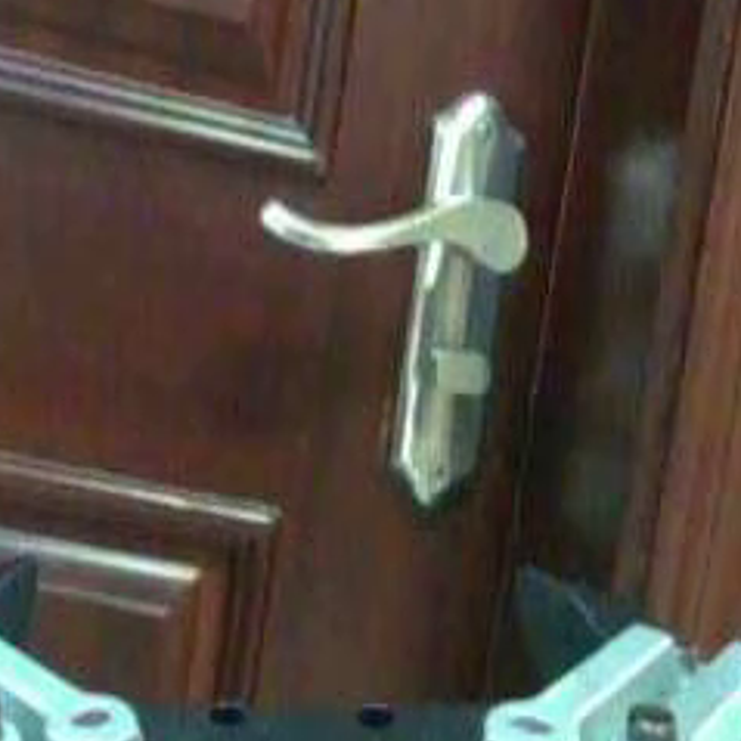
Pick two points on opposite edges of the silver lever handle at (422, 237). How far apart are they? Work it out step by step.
True size: about 10.8 cm
Endpoints: (277, 237), (525, 237)
Size in pixels = 525 - 277 = 248 px
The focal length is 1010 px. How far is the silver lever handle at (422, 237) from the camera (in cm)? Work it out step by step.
Depth = focal length * true size / size in pixels = 1010 * 10.8 / 248 = 44.0 cm
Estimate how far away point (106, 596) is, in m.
0.470
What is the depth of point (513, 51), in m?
0.473
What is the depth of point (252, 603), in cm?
47.7
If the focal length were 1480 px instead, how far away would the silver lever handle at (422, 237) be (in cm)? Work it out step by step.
Depth = focal length * true size / size in pixels = 1480 * 10.8 / 248 = 64.5 cm
